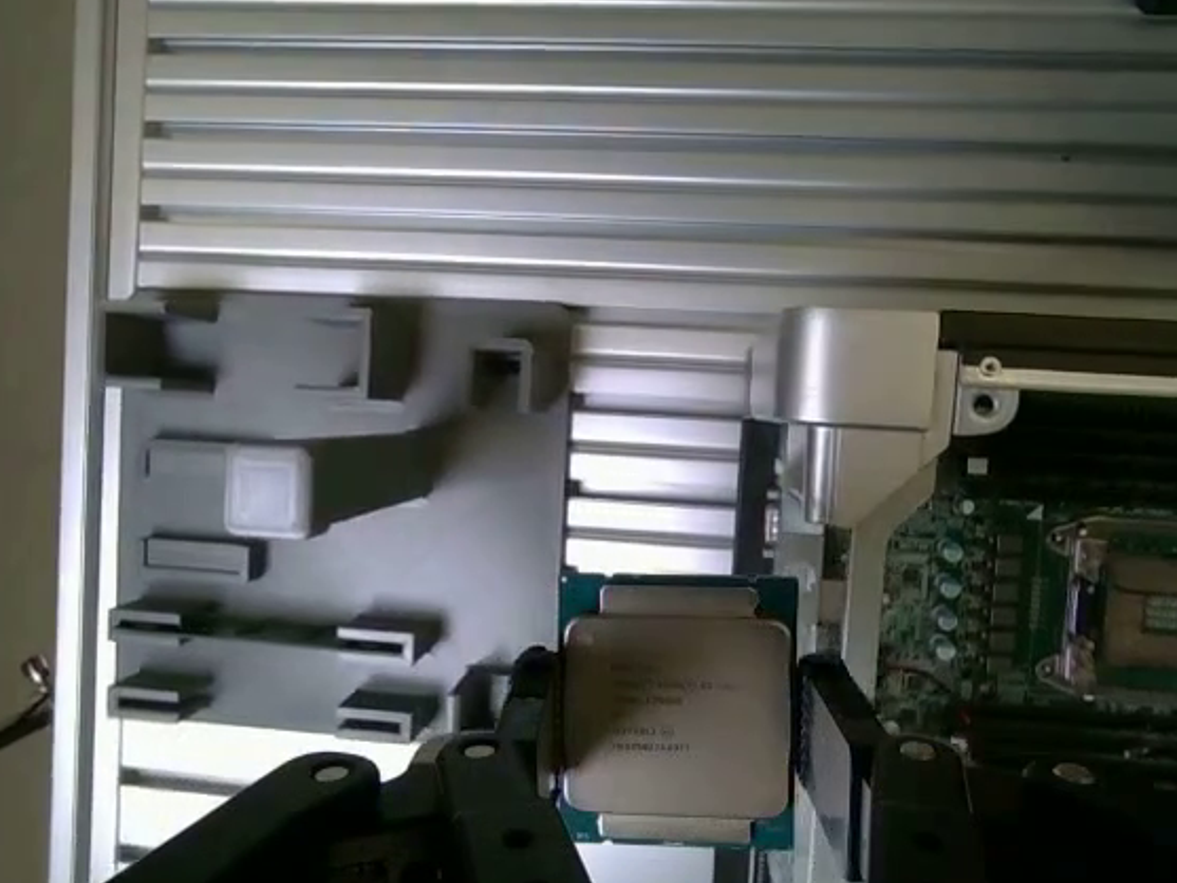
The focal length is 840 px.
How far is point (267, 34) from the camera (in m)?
0.384
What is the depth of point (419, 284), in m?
0.381
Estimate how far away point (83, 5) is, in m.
0.390
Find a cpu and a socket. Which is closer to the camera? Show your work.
Cpu: pixel (679, 706), depth ≈ 13.8 cm
Socket: pixel (1169, 613), depth ≈ 33.8 cm
Comparison: 13.8 < 33.8
Closer: cpu
